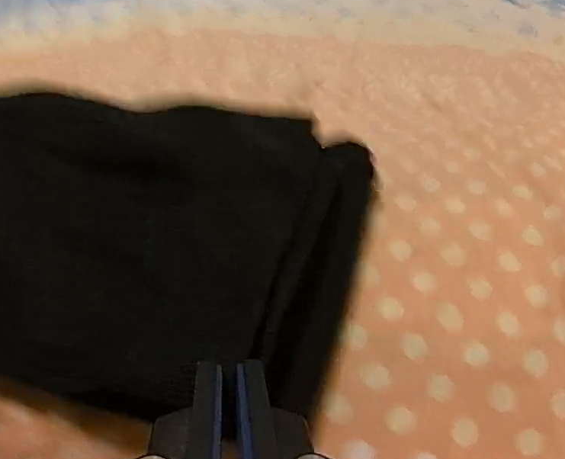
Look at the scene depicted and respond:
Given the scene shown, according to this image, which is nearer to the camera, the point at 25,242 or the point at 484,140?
the point at 25,242

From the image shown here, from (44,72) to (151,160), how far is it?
34.2 cm

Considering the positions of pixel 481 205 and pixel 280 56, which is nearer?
pixel 481 205

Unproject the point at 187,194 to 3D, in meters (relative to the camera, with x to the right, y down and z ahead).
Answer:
(-0.039, -0.015, 0.194)

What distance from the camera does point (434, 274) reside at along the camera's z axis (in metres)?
0.183

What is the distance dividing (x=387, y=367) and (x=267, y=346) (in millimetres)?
44

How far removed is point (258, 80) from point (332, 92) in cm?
6.1

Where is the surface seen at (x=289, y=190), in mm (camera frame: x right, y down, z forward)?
(3, -16, 191)

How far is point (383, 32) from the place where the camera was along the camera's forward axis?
0.428 m

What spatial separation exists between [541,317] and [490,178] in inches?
3.25

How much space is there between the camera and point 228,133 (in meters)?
0.212

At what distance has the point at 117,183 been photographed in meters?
0.201

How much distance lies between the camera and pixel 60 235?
18.5 cm

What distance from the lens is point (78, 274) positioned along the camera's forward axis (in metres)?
0.173

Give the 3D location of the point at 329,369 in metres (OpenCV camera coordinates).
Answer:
(0.017, 0.049, 0.160)

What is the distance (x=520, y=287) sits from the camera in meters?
0.169

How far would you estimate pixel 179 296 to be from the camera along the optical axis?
165mm

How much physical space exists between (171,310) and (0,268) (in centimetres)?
8.4

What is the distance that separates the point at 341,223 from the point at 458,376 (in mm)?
77

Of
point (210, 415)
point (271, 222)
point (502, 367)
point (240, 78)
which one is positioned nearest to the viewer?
point (210, 415)

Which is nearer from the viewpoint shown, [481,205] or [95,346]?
[95,346]

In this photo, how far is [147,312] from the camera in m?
0.162

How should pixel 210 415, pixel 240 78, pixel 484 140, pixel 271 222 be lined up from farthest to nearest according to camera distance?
pixel 240 78 > pixel 484 140 > pixel 271 222 > pixel 210 415
